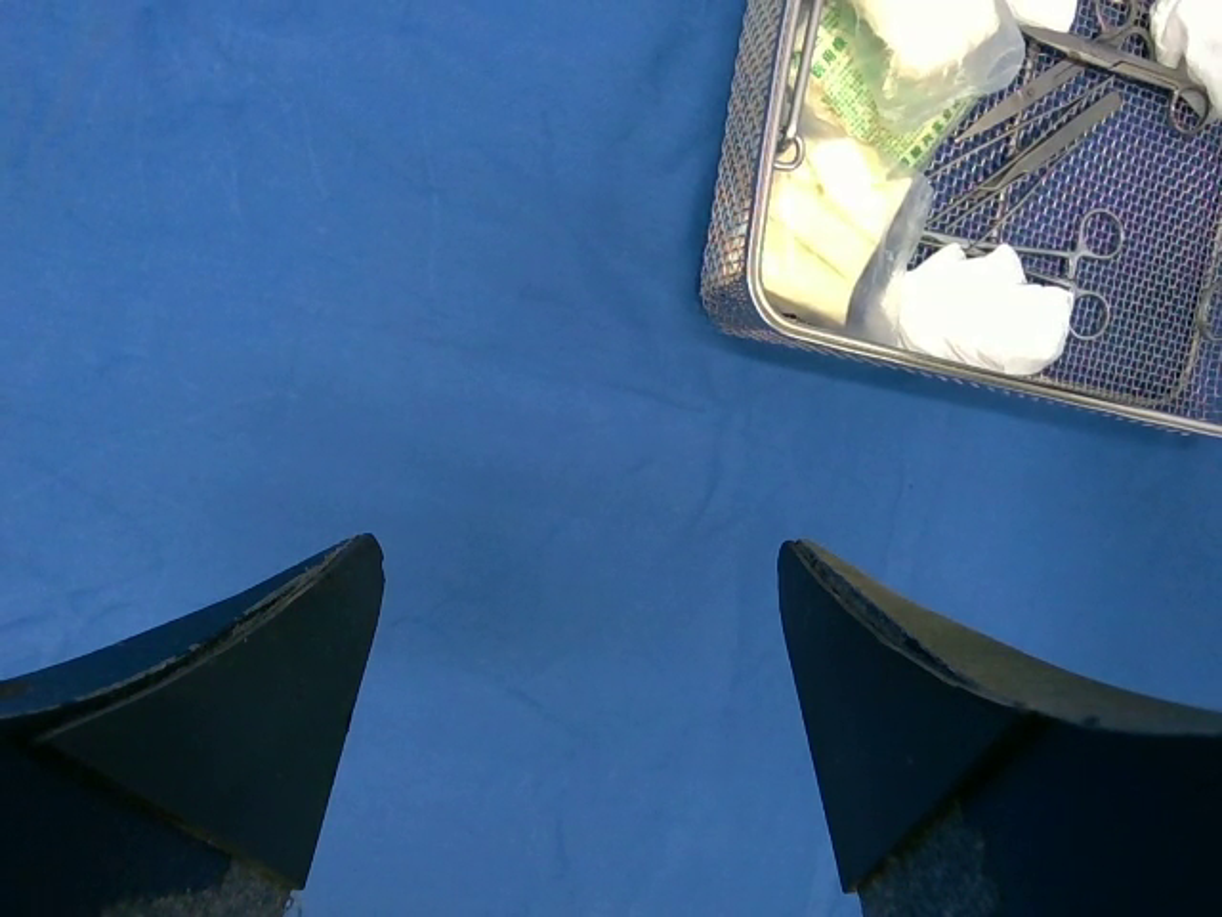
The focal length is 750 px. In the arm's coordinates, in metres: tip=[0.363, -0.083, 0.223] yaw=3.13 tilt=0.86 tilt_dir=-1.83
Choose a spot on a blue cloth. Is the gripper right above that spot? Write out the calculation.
Blue cloth: at (350, 266)
Where the gripper would land: (479, 475)
Offset right in the picture ≈ -0.056 m
Offset up in the picture ≈ 0.090 m
Picture right, in the arm's axes = (cos(yaw), sin(yaw)) = (cos(3.13), sin(3.13)) = (-1.000, 0.012)
Picture up, in the arm's axes = (-sin(yaw), cos(yaw)) = (-0.012, -1.000)
Move = offset right * picture right + offset up * picture up = -0.056 * (-1.000, 0.012) + 0.090 * (-0.012, -1.000) = (0.055, -0.091) m
Target = tip + move = (0.363, -0.083) + (0.055, -0.091) = (0.418, -0.174) m
Length of the move = sqrt(0.055^2 + (-0.091)^2) = 0.106 m
Lined up (within 0.02 m)? 0.106 >= 0.02, so no
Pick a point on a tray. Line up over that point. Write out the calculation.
Tray: at (1152, 371)
Where the gripper would land: (479, 475)
Offset right in the picture ≈ 0.388 m
Offset up in the picture ≈ 0.058 m
Picture right, in the arm's axes = (cos(yaw), sin(yaw)) = (cos(3.13), sin(3.13)) = (-1.000, 0.012)
Picture up, in the arm's axes = (-sin(yaw), cos(yaw)) = (-0.012, -1.000)
Move = offset right * picture right + offset up * picture up = 0.388 * (-1.000, 0.012) + 0.058 * (-0.012, -1.000) = (-0.389, -0.053) m
Target = tip + move = (0.363, -0.083) + (-0.389, -0.053) = (-0.026, -0.136) m
Length of the move = sqrt((-0.389)^2 + (-0.053)^2) = 0.393 m
Lined up before moving (within 0.02 m)? 0.393 >= 0.02, so no
